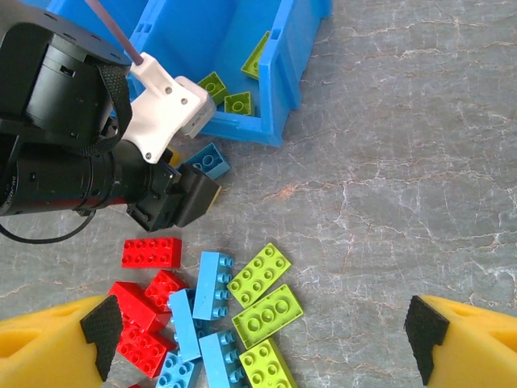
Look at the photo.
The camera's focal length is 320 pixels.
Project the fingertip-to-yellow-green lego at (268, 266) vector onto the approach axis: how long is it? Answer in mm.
182mm
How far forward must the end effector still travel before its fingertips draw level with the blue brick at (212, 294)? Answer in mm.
158mm
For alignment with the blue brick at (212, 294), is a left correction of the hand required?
yes
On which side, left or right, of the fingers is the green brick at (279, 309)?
right
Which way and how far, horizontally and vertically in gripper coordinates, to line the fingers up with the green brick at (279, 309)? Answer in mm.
right by 16mm / down by 160mm
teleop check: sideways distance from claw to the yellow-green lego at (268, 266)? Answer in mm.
right by 6mm
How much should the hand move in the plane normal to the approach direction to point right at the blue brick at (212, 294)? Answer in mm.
left by 47mm / down by 147mm
